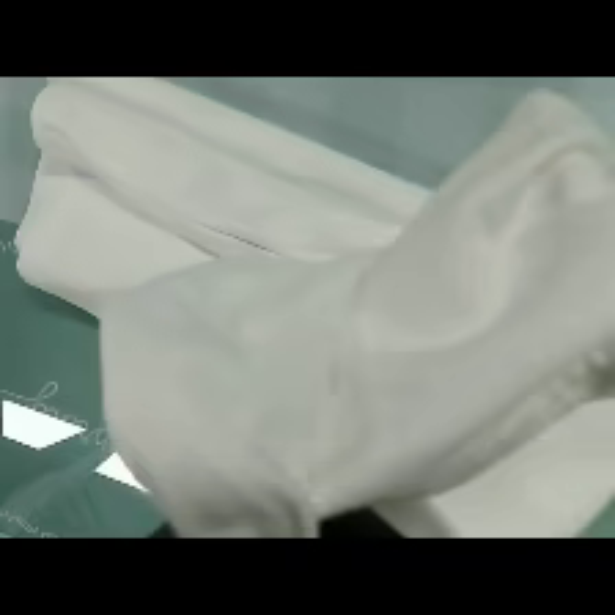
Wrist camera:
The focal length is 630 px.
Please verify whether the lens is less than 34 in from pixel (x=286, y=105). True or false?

True.

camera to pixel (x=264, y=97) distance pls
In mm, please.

From the lens, pixel (x=264, y=97) is about 358 mm away.

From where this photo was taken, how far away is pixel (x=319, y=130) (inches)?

The range from the camera to pixel (x=319, y=130) is 13.7 in.

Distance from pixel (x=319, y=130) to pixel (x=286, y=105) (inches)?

The segment joining pixel (x=286, y=105) and pixel (x=319, y=130) has a length of 1.0 in.

